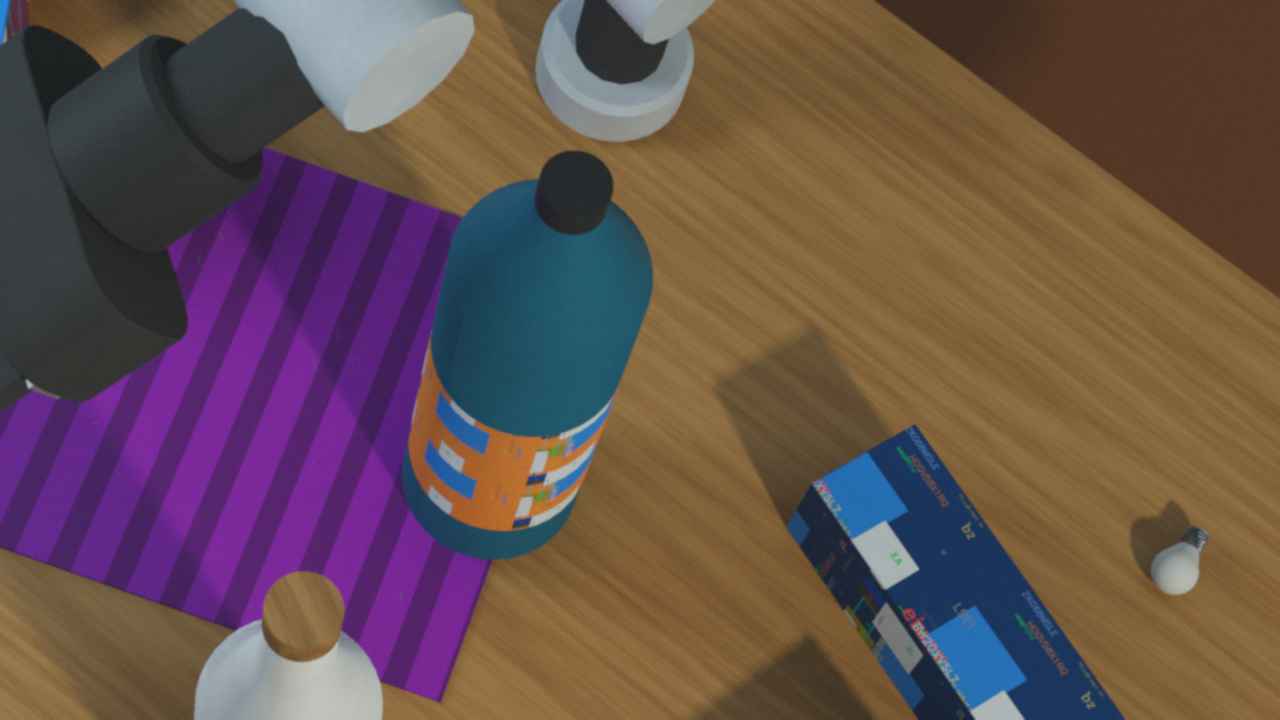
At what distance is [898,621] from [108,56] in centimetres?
50.4

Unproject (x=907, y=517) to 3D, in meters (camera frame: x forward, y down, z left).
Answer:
(1.369, 0.076, -0.129)

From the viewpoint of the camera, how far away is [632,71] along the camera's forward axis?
4.806ft

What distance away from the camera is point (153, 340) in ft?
3.444

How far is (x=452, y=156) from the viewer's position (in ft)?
4.862

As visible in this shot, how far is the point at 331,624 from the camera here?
41.30 inches

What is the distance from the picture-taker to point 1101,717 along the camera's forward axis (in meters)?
1.342

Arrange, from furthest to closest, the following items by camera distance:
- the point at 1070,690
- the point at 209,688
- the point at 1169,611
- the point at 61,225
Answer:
the point at 1169,611
the point at 1070,690
the point at 209,688
the point at 61,225

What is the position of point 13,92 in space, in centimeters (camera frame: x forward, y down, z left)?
(107.2, -10.1, 23.7)

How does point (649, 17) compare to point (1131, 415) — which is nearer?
point (649, 17)

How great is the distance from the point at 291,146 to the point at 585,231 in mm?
374

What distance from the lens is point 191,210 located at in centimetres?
105.2

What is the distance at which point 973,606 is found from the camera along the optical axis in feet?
4.446

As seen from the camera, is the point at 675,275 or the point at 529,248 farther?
the point at 675,275

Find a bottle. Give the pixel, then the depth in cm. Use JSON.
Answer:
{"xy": [524, 359], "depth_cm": 117.9}

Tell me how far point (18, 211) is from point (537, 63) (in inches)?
19.27

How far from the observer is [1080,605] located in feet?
4.698

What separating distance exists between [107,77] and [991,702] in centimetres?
53.5
